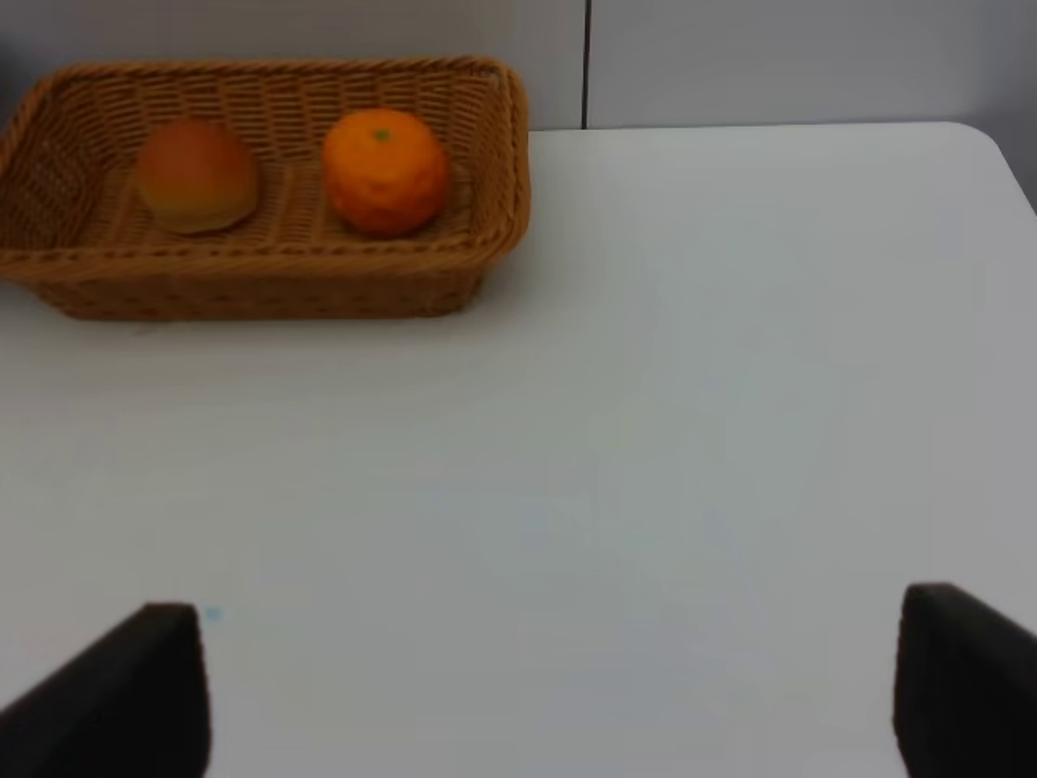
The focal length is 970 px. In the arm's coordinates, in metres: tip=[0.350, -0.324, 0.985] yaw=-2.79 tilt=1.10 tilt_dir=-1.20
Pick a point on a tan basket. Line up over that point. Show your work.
Tan basket: pixel (504, 180)
Where the gripper would land: below the image
Offset right in the image ≈ -0.018 m
Offset up in the image ≈ 0.377 m
Image right, in the arm's axes = (cos(yaw), sin(yaw)) = (cos(-2.79), sin(-2.79)) = (-0.939, -0.344)
Image up, in the arm's axes = (-sin(yaw), cos(yaw)) = (0.344, -0.939)
Move = offset right * image right + offset up * image up = -0.018 * (-0.939, -0.344) + 0.377 * (0.344, -0.939) = (0.147, -0.348) m
New position = tip + move = (0.350, -0.324) + (0.147, -0.348) = (0.497, -0.672) m
Distance to move = sqrt(0.147^2 + (-0.348)^2) = 0.378 m
Lined up before the move (within 0.02 m)? 0.378 >= 0.02, so no
